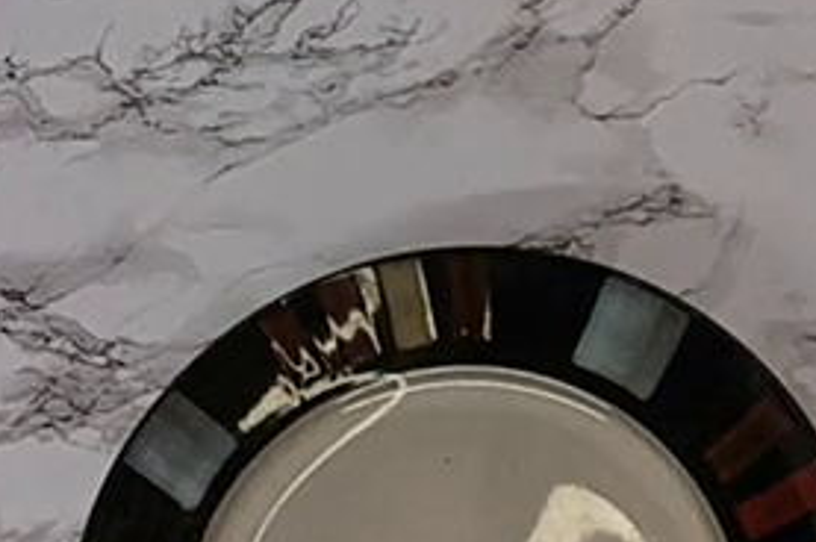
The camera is 302 millimeters above the countertop.
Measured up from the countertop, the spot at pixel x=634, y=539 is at 25 millimeters.
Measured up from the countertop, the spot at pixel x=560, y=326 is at 33 millimeters.
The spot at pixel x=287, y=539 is 25 millimeters above the countertop.
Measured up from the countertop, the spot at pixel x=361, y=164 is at 0 millimeters.
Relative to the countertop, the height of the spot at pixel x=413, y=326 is 32 millimeters.
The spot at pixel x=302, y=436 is 27 millimeters above the countertop.
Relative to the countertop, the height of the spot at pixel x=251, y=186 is 0 millimeters.
